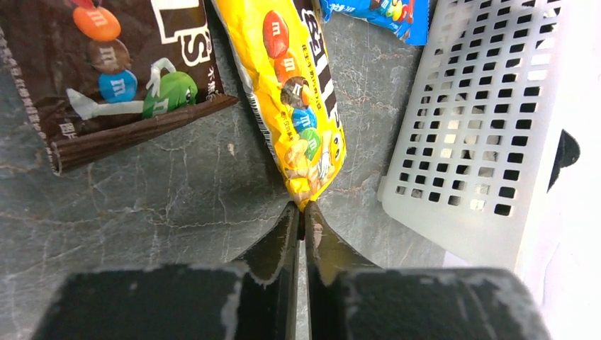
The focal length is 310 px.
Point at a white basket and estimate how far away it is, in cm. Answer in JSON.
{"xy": [464, 184], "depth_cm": 19.0}
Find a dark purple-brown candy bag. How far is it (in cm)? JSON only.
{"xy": [109, 59], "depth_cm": 7.2}
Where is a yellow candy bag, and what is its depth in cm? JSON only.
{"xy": [272, 26], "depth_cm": 10.3}
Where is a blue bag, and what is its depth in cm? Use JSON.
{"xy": [397, 18], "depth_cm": 17.5}
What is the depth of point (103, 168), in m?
0.09
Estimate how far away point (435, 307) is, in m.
0.03
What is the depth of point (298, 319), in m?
0.19
